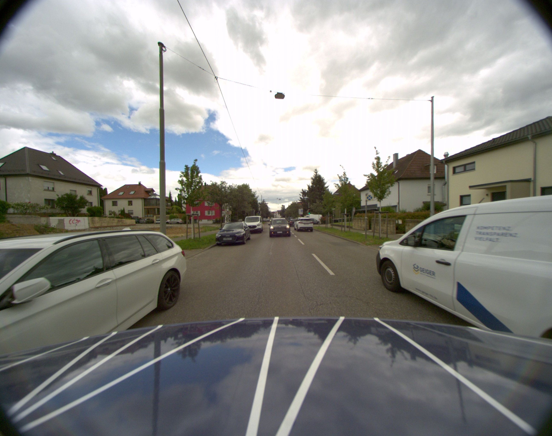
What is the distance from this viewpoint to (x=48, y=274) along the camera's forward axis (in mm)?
1874

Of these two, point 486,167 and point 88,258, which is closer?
point 88,258

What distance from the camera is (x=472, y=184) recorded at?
1722cm

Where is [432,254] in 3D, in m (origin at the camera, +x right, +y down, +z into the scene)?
(2.38, 0.52, 2.97)

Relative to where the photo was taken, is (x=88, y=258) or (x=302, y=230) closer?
(x=88, y=258)

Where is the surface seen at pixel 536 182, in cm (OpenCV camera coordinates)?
(1767, -255, 1318)

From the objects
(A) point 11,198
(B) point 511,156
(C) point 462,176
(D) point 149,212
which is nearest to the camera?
(B) point 511,156

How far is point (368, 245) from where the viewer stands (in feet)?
35.3

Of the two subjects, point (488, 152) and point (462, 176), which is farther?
point (462, 176)

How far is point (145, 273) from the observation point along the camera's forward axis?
119 inches

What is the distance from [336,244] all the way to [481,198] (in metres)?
14.8

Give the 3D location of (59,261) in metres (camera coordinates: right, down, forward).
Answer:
(-2.32, 0.44, 2.07)

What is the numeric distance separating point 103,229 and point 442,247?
141 ft

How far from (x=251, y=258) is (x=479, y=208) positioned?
20516mm

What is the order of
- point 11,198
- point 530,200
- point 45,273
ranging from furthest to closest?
1. point 11,198
2. point 530,200
3. point 45,273

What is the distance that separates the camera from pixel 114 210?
5797cm

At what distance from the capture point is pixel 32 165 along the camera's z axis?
30.0 meters

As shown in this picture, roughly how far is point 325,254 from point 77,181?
155ft

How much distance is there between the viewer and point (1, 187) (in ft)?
95.4

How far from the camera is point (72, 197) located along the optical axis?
31.5 metres

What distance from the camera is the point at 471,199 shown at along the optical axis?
1726 centimetres

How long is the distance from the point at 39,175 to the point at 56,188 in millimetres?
3208

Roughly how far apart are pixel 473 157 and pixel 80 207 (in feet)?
175
